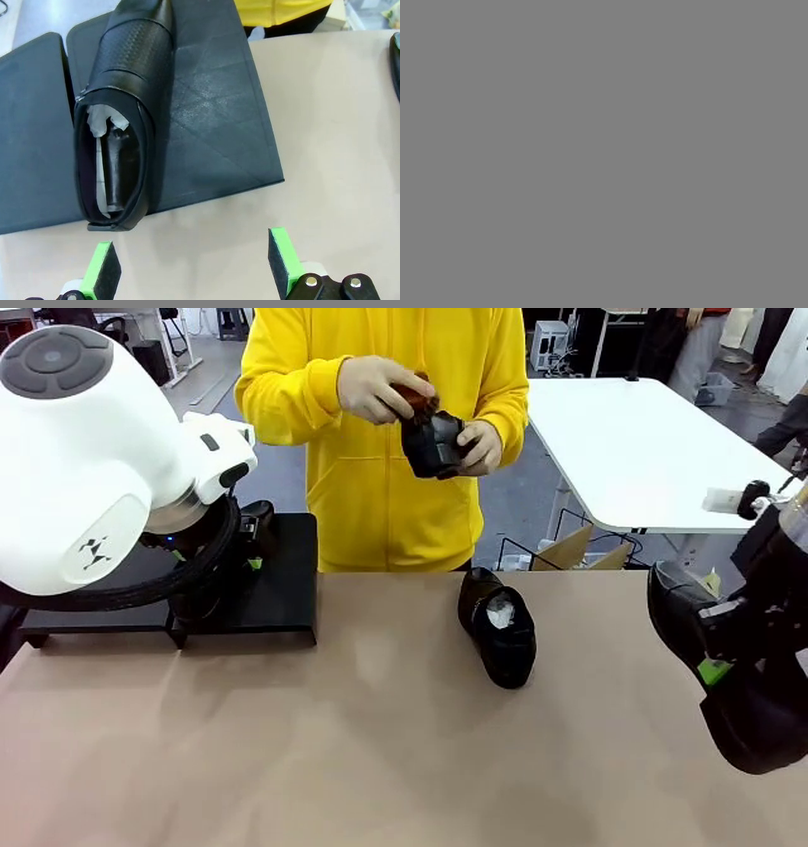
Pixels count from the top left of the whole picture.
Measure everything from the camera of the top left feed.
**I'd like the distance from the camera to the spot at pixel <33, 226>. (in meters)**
Its depth is about 0.315 m.

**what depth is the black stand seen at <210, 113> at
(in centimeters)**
Estimated at 30.5 cm.

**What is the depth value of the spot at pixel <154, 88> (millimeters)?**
Somewhere near 240 mm.

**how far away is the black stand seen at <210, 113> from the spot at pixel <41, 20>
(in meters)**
Roughly 1.993 m in a straight line.

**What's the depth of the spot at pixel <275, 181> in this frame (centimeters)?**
About 30.4 cm.

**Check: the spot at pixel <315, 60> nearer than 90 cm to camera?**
yes

